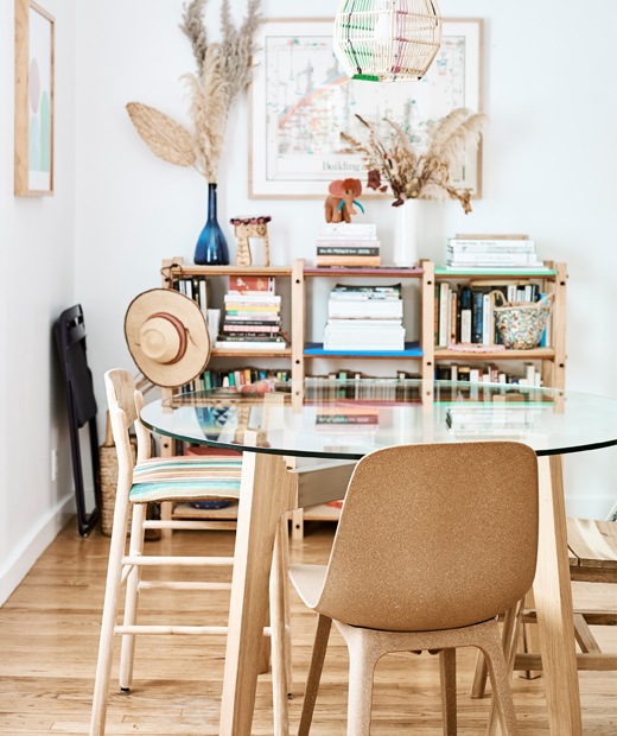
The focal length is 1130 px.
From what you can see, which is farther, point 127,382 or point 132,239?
point 132,239

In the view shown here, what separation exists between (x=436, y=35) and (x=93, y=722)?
1.82 meters

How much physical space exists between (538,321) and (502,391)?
48.7 inches

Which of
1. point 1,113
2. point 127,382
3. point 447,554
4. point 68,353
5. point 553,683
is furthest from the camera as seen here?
point 68,353

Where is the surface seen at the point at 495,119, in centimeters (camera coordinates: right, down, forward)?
(76, -101, 458)

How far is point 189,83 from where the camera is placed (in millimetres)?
4512

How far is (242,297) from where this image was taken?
443 centimetres

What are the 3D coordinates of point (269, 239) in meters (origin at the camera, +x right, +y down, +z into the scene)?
(-0.16, -0.53, 4.65)

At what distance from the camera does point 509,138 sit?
4590 mm

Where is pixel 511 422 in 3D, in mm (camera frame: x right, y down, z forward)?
(478, 127, 2654)

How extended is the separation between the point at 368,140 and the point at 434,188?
0.33 meters

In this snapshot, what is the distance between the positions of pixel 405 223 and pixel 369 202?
0.26 meters

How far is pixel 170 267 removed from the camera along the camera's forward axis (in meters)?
4.35

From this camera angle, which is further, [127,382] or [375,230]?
[375,230]

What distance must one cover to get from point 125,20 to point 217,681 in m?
2.78

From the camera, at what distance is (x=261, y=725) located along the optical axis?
273cm

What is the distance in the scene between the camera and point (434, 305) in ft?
14.6

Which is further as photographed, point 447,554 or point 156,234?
point 156,234

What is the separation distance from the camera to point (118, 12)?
457cm

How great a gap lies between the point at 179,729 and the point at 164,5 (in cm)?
298

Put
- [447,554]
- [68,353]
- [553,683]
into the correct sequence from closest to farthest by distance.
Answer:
1. [447,554]
2. [553,683]
3. [68,353]

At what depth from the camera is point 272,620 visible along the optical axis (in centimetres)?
251

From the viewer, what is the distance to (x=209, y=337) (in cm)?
431
